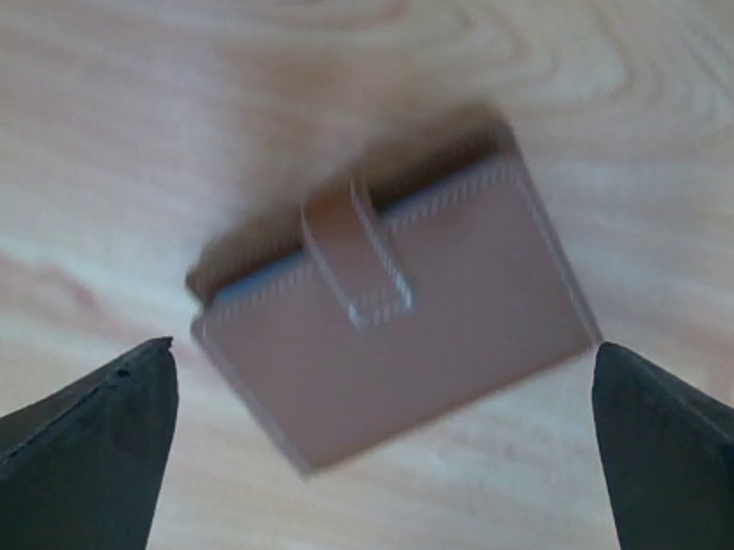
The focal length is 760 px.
What distance is pixel <291, 382> from the camera at? Use meters. Leave out the unit. 0.229
Pixel <719, 370> is how far from the camera? Use meters. Leave out the unit. 0.246
What's the distance from my viewpoint to pixel <261, 372>? Use meters. Leave out the unit. 0.227
How far into the scene is pixel <673, 55>, counting from the camera? Use meters. Leave out the unit. 0.211
